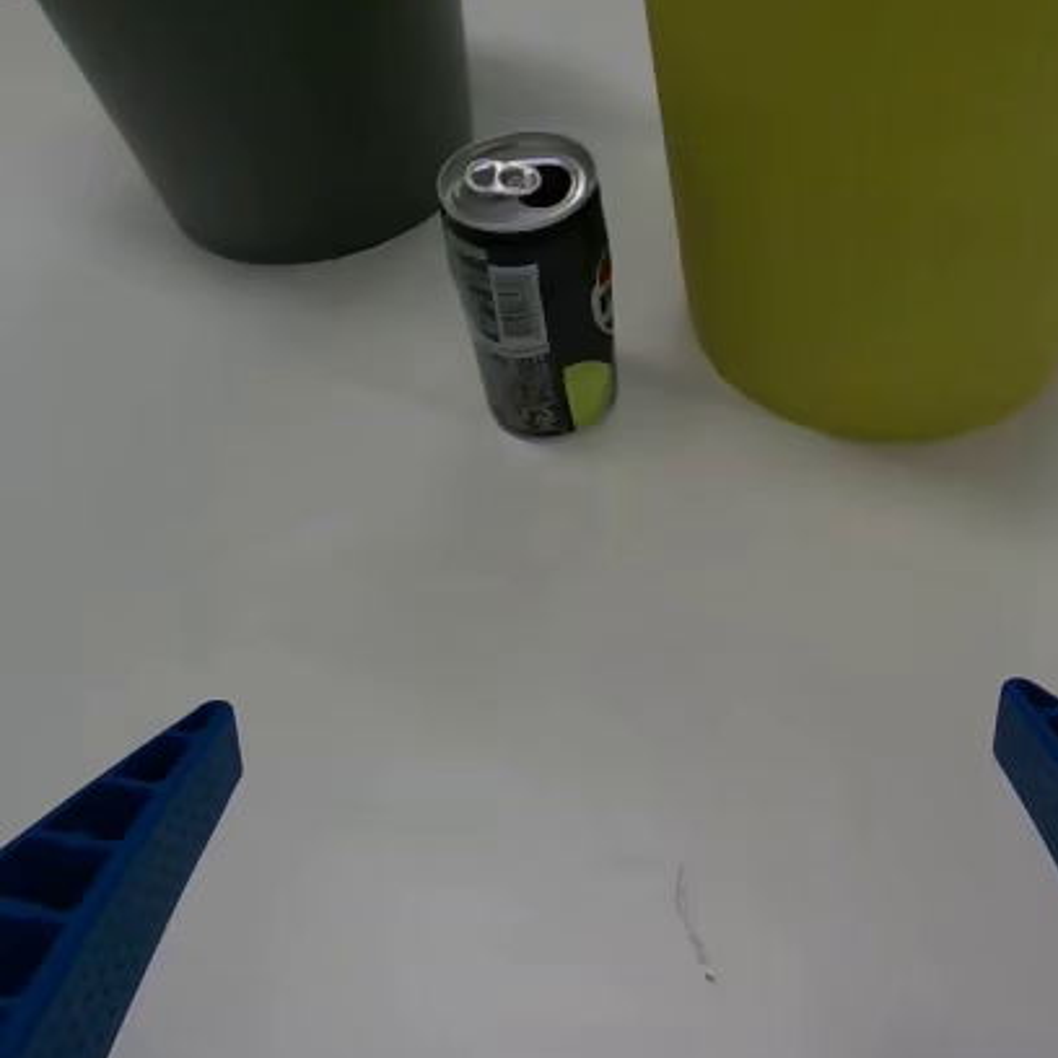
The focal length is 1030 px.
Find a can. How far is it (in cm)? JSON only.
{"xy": [525, 237], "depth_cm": 31.5}
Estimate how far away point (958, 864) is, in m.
0.276
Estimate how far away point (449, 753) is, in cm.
30.6
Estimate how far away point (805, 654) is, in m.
0.322
